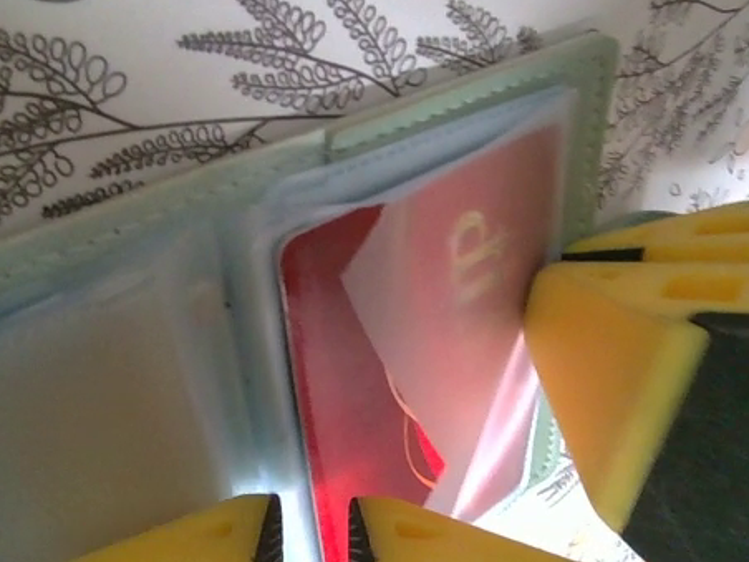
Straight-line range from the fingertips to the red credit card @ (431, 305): 4 cm.
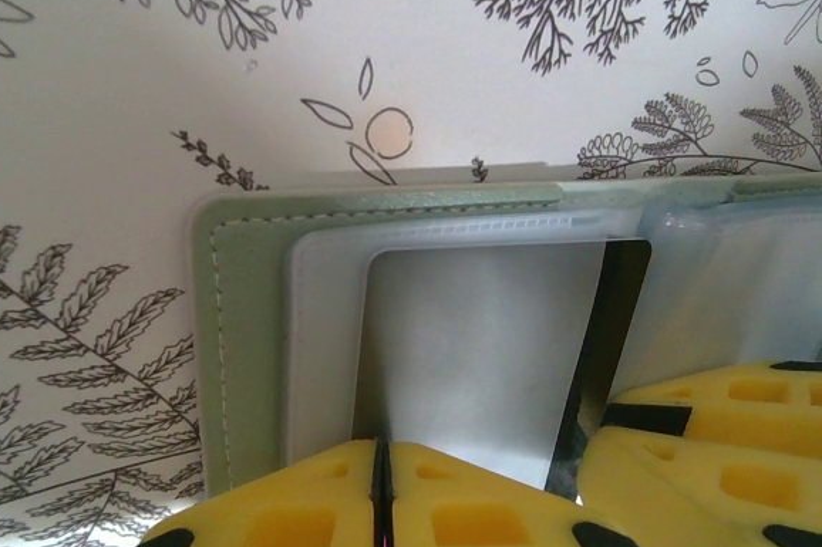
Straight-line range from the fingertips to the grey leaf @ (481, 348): 3 cm.
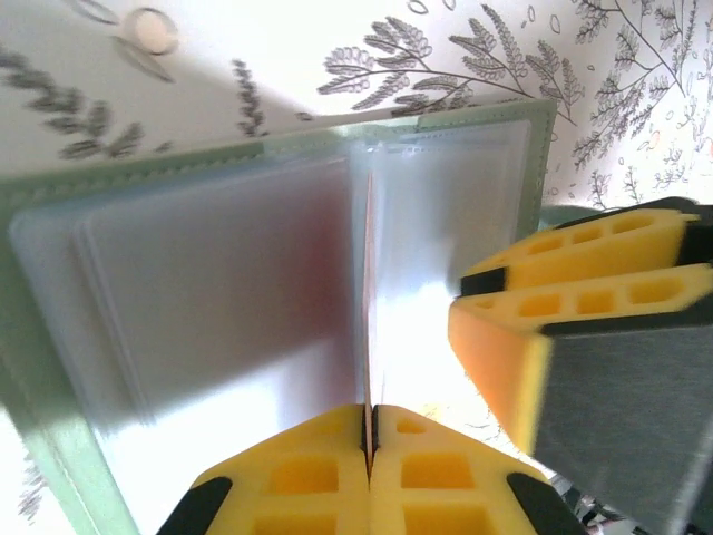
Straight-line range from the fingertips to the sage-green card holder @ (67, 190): 7 cm.
